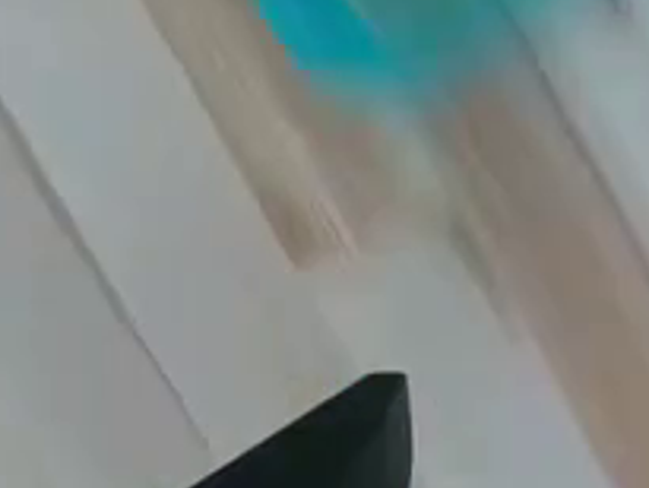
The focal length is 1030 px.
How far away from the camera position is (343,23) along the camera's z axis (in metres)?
0.256

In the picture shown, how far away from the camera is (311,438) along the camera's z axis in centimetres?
8.9

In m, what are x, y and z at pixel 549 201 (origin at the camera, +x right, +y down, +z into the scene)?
(0.056, -0.011, 0.250)

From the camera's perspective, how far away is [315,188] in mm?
263

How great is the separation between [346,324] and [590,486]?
0.248 feet

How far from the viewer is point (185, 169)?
0.885 feet

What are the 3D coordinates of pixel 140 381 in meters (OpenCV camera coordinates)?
(-0.045, 0.035, 0.279)

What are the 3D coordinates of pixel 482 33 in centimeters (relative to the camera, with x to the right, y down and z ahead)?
(3.9, -5.2, 24.9)

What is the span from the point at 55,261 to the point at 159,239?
1.09 inches

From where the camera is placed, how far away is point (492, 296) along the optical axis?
25.6 cm

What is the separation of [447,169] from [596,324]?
5.4 cm

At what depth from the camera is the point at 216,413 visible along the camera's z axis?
0.905ft

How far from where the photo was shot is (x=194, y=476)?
279mm

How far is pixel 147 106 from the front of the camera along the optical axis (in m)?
0.270

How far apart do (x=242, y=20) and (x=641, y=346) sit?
0.422ft

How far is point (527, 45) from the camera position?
0.247 metres

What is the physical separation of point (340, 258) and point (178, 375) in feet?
0.171
